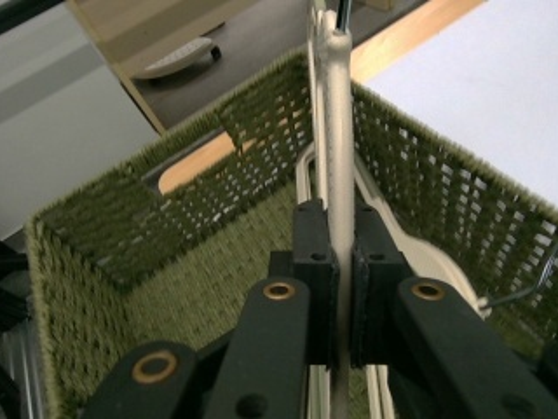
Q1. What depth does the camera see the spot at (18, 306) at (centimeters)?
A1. The spot at (18, 306) sits about 128.6 cm away.

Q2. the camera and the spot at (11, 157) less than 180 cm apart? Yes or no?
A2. Yes

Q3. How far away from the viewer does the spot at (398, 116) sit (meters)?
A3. Close to 0.239 m.

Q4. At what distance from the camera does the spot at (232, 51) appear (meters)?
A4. Looks like 1.867 m.

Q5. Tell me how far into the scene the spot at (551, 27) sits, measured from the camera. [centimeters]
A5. 42.1 cm or so.

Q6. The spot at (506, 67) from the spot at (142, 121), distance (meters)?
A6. About 1.256 m, straight-line.

